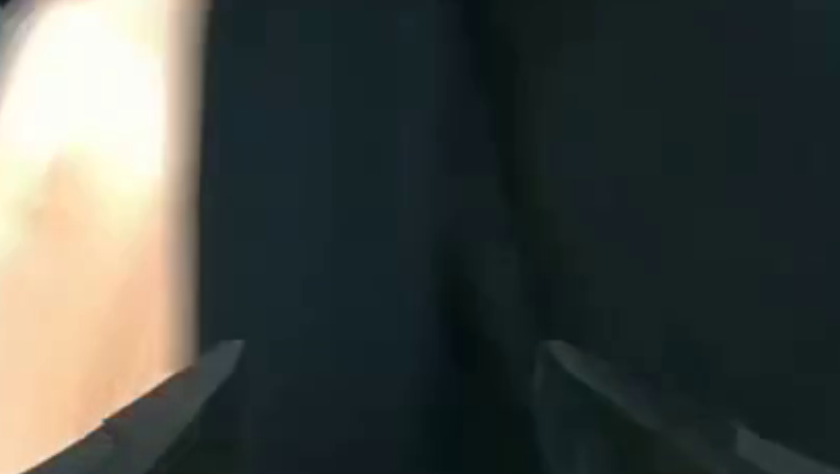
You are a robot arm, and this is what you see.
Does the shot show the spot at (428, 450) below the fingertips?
Yes.
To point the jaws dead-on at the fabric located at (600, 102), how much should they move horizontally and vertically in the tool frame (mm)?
The gripper should go 58 mm right and 32 mm up.
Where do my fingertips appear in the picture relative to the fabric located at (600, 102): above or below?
The fingertips appear below the fabric located at (600, 102) in the picture.
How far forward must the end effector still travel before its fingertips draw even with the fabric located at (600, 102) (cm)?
8.0 cm or so.
